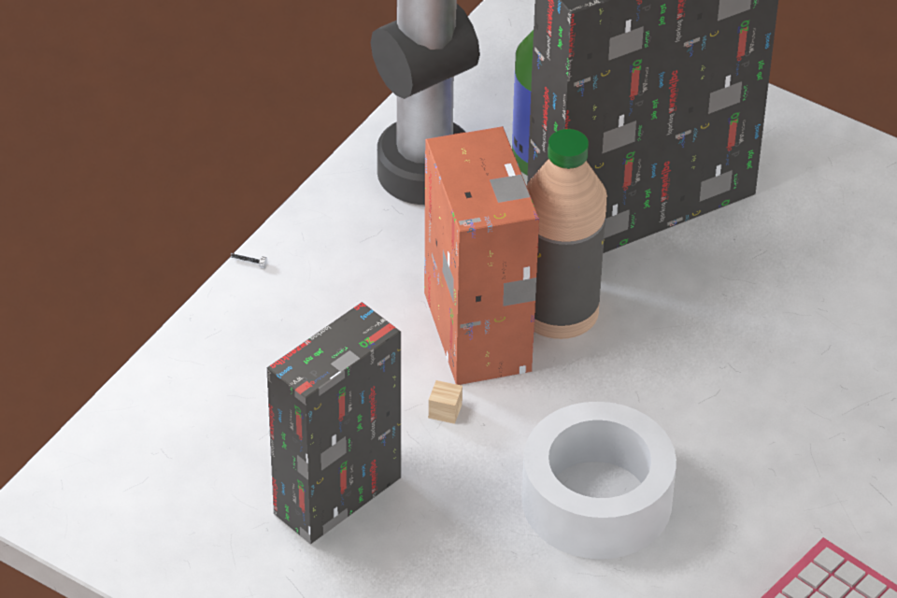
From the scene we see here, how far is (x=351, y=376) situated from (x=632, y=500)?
0.230 metres

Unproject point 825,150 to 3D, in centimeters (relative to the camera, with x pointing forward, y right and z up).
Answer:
(253.3, 31.6, 12.4)

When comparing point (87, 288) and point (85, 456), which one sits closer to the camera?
point (85, 456)

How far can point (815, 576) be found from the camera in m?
2.198

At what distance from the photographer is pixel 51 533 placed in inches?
88.20

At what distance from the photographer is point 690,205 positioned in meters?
2.461

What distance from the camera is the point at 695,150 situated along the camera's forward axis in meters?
2.417

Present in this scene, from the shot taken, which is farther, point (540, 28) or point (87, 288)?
point (87, 288)

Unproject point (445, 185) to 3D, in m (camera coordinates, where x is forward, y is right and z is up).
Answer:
(2.256, -0.002, 0.085)

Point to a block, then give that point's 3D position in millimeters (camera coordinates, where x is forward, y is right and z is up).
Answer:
[445, 402], at (2306, -2, -79)

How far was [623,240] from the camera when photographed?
2.448 m

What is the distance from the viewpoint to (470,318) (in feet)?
7.524

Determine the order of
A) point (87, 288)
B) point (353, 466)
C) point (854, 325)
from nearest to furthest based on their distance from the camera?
point (353, 466) → point (854, 325) → point (87, 288)

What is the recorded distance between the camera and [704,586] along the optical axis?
7.260 feet

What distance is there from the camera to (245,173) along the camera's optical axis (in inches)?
148.57

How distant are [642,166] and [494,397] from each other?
224 millimetres

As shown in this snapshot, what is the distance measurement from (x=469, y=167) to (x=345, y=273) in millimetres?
203

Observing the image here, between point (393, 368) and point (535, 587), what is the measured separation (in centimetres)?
19.3
